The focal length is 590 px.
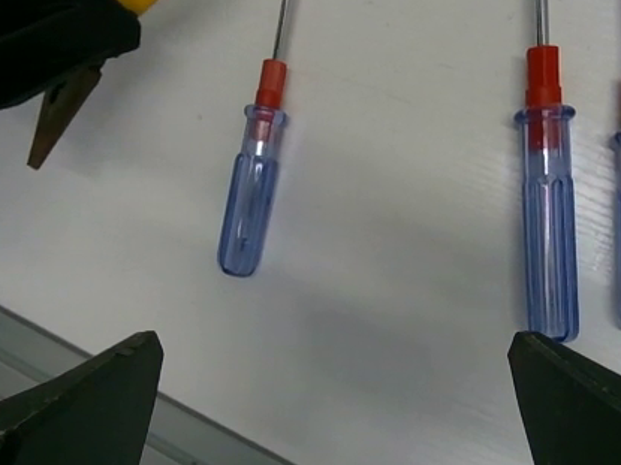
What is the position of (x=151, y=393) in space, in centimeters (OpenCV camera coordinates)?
(-3.9, 4.0, 14.5)

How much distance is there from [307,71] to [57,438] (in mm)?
219

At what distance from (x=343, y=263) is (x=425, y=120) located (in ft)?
0.246

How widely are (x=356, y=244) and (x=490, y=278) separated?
62 millimetres

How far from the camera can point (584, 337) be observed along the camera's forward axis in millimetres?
237

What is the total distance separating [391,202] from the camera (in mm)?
267

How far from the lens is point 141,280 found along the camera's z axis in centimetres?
31.6

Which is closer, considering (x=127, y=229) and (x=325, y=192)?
(x=325, y=192)

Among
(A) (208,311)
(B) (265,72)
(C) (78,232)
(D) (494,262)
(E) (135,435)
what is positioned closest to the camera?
(E) (135,435)

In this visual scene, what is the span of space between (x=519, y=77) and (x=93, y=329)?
0.832 ft

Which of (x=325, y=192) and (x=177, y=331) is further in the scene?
(x=177, y=331)

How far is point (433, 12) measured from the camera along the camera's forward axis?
0.261m

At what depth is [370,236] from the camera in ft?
0.887

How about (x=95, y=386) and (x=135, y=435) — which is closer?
(x=95, y=386)

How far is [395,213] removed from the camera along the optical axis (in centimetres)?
26.6

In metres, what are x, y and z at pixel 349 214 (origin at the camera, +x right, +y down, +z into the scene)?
(0.018, -0.008, 0.274)

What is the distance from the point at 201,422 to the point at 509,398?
0.155 m

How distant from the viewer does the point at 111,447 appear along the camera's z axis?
119 mm

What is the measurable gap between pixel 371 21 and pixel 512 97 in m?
0.073

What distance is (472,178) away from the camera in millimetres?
254

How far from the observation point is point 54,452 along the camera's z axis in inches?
3.79

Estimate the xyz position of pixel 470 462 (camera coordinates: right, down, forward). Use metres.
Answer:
(0.071, 0.102, 0.253)

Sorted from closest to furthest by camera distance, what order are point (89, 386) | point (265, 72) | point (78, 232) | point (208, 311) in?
point (89, 386) < point (265, 72) < point (208, 311) < point (78, 232)
